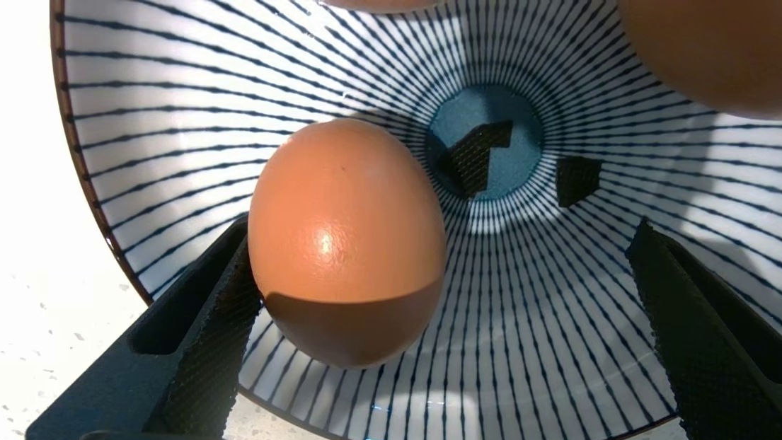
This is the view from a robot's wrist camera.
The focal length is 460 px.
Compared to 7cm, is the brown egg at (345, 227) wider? no
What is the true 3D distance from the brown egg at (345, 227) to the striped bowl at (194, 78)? 5.5cm
